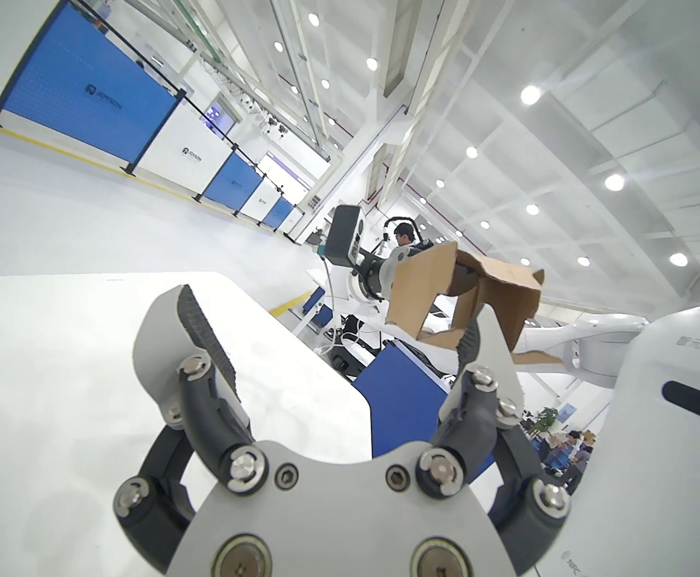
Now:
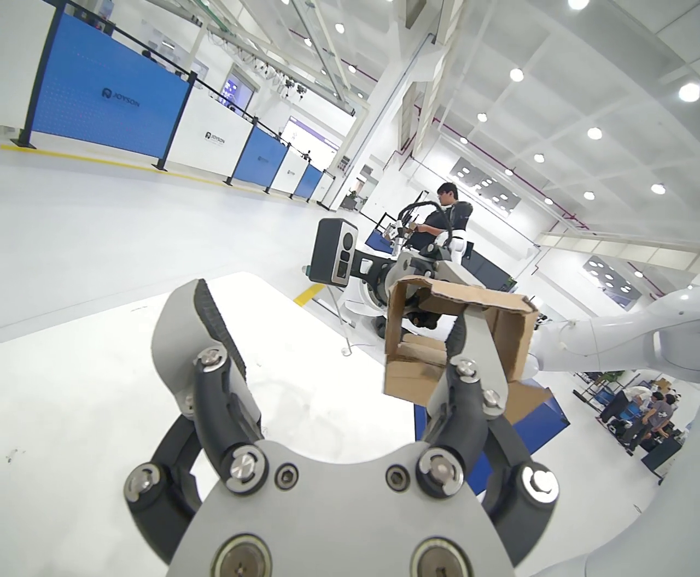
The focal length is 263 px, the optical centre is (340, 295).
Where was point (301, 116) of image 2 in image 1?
[278, 153]
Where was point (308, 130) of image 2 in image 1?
[283, 167]
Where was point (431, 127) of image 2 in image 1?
[395, 184]
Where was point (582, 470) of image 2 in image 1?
hidden
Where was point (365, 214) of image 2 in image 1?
hidden
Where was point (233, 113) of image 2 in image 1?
[214, 135]
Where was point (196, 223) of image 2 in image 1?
[157, 232]
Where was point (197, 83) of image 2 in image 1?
[184, 100]
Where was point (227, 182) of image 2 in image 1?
[196, 199]
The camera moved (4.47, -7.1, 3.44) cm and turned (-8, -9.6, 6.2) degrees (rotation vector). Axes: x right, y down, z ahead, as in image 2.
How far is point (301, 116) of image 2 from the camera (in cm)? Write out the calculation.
Same point in image 1: (278, 153)
Lens distortion: small
With the camera's turn undone = (278, 153) rotated by (8, 9.6, -6.2) degrees = (302, 113)
Disparity in y = 113 − 116 = -3 px, too small to triangulate
Estimated depth ≈ 639.1 cm
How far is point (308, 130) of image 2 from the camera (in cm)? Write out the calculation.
Same point in image 1: (283, 167)
Lens distortion: small
With the camera's turn undone = (283, 167) rotated by (8, 9.6, -6.2) degrees = (309, 127)
Disparity in y = 127 − 130 = -3 px, too small to triangulate
Estimated depth ≈ 647.2 cm
